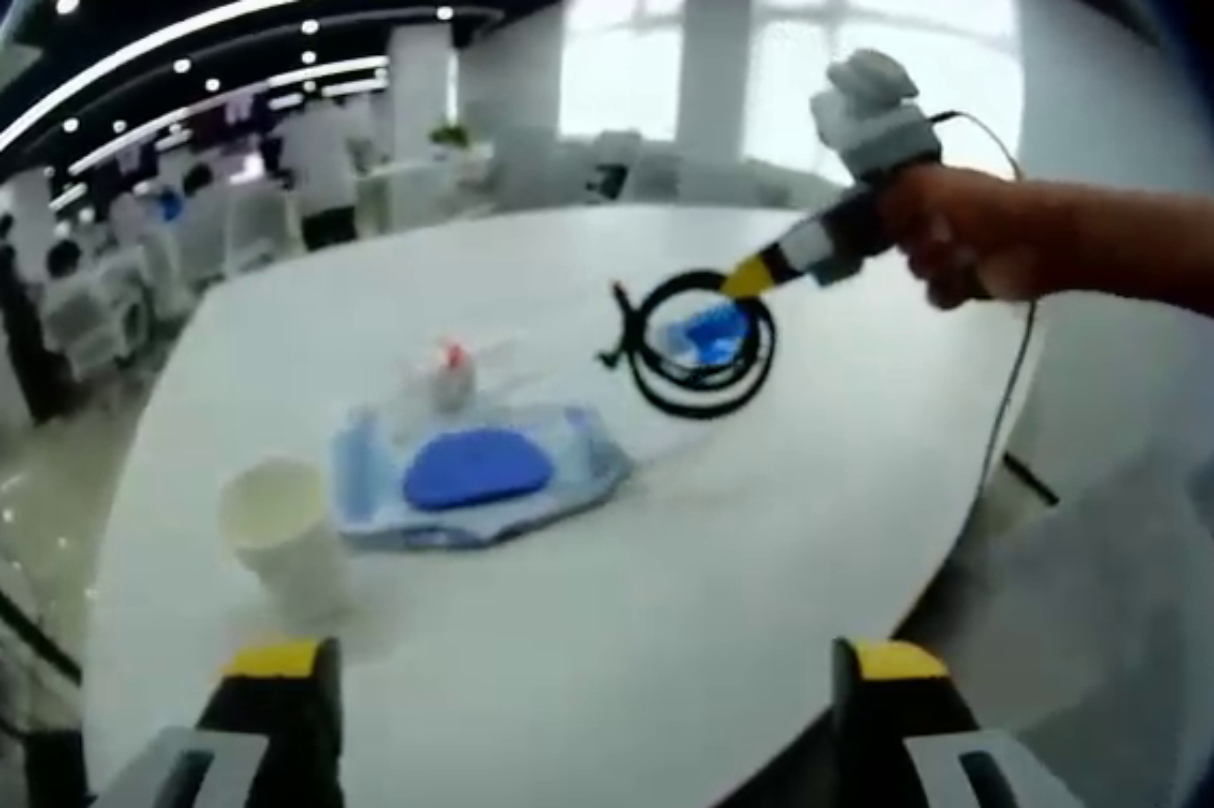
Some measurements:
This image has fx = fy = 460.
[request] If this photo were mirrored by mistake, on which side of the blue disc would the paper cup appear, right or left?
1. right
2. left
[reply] 1
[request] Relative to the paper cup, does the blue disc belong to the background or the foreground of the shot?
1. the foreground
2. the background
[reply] 2
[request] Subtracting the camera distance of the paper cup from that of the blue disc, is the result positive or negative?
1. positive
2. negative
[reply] 1
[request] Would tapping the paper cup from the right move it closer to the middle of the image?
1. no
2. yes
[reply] 1
